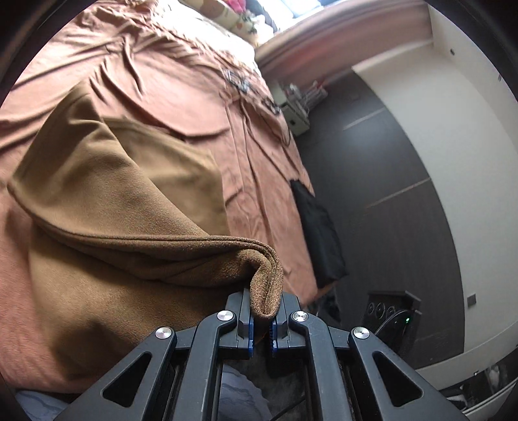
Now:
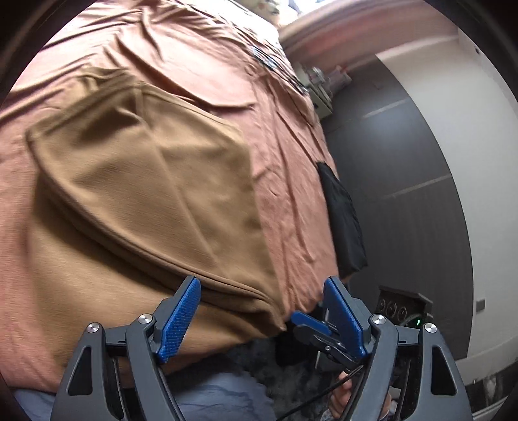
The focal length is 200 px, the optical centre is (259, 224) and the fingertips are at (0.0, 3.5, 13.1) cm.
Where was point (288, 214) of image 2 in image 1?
[260, 231]
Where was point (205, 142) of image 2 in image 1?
[181, 171]
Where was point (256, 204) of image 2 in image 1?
[227, 224]
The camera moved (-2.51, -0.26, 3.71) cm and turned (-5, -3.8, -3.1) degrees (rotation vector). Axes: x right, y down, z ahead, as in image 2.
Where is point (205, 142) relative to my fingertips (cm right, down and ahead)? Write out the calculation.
Match in image 1: (181, 171)
Lens distortion: small
With the camera's turn undone = (181, 171) rotated by (5, 3.8, 3.1) degrees = (197, 149)
Shift in x = 197 − 205 = -8 px, too small to triangulate
Depth ≈ 25.2 cm
Right of the camera ≈ -7.4 cm
Down from the camera ≈ -11.2 cm
Offset = (right, down, depth) − fingertips = (-7.4, -11.2, 25.2) − (0.0, 3.5, 13.1) = (-7.4, -14.7, 12.1) cm
Between the fingers? no
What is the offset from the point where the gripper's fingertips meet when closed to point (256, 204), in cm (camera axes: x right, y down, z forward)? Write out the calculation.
Match in image 1: (227, 224)
Lens distortion: small
With the camera's turn undone = (227, 224) rotated by (5, 3.8, 3.1) degrees = (241, 205)
Shift in x = 241 − 256 = -15 px
Pixels from centre = 241 − 259 = -18 px
Depth = (focal length × move right − pixels from centre × move ahead) ÷ shift = (200 × (-2.51) − (-18) × 3.71) ÷ (-15) = (-502 − (-66.78)) ÷ (-15) = -435.22 ÷ (-15) = 29.0 cm
Right of the camera = (x − centre x) × depth ÷ focal length = (256 − 259) × 29.0 ÷ 200 = -0.4 cm
Down from the camera = (y − centre y) × depth ÷ focal length = (204 − 224) × 29.0 ÷ 200 = -2.9 cm
Offset = (right, down, depth) − fingertips = (-0.4, -2.9, 29.0) − (0.0, 3.5, 13.1) = (-0.4, -6.4, 15.9) cm
Between the fingers? no
